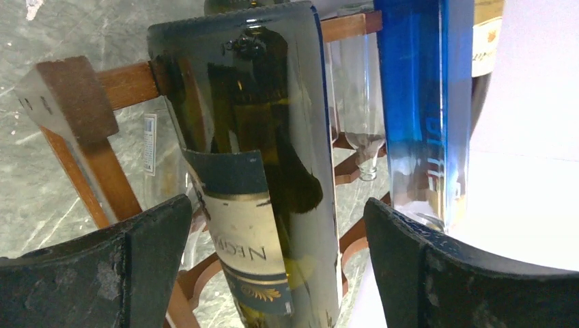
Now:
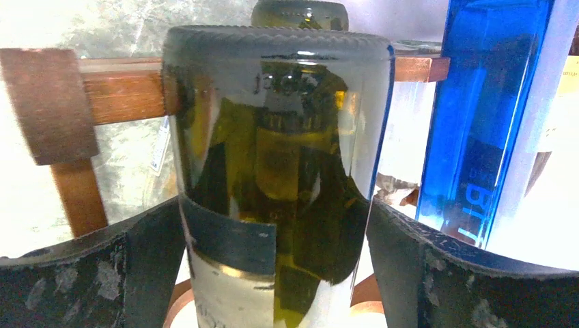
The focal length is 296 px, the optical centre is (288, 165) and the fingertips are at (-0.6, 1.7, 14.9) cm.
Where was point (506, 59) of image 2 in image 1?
[426, 3]
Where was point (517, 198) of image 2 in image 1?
[463, 124]
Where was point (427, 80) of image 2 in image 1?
[365, 33]
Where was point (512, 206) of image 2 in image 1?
[461, 131]
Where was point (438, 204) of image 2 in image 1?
[406, 145]
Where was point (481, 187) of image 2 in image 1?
[434, 118]
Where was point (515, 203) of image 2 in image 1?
[464, 128]
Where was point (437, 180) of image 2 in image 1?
[399, 122]
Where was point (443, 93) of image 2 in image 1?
[385, 42]
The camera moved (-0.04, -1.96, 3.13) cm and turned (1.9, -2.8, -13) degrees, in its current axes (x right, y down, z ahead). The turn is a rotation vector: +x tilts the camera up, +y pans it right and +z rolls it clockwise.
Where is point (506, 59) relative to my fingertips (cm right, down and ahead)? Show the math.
Same point in image 1: (426, 3)
Lens distortion: small
Corrected for the turn = (426, 3) rotated by (-1.9, 2.8, 13) degrees = (474, 48)
Parallax in x = 474 - 506 = -32 px
Pixels from centre = 474 - 288 = 186 px
Depth = (focal length · move right - pixels from centre · move ahead) / parallax = (296 · (-0.04) - 186 · 3.13) / (-32) = (-11.84 - 582.18) / (-32) = -594.02 / (-32) = 18.6 cm
Right of the camera ≈ 13.9 cm
Down from the camera ≈ -6.8 cm
Offset = (right, down, depth) - fingertips = (13.9, -6.8, 18.6) - (-0.6, 1.7, 14.9) = (14.5, -8.5, 3.7) cm
Would closing now pinch that exact spot? no
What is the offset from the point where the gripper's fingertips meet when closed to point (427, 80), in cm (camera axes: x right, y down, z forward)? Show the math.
Same point in image 1: (365, 33)
Lens distortion: small
Corrected for the turn = (365, 33) rotated by (-1.9, 2.8, 13) degrees = (406, 65)
Parallax in x = 406 - 427 = -21 px
Pixels from centre = 406 - 288 = 118 px
Depth = (focal length · move right - pixels from centre · move ahead) / parallax = (296 · (-0.04) - 118 · 3.13) / (-21) = (-11.84 - 369.34) / (-21) = -381.18 / (-21) = 18.2 cm
Right of the camera = (x - centre x) · depth / focal length = (427 - 288) · 18.2 / 296 = 8.5 cm
Down from the camera = (y - centre y) · depth / focal length = (80 - 165) · 18.2 / 296 = -5.2 cm
Offset = (right, down, depth) - fingertips = (8.5, -5.2, 18.2) - (-0.6, 1.7, 14.9) = (9.1, -6.9, 3.3) cm
Would closing now pinch that exact spot? no
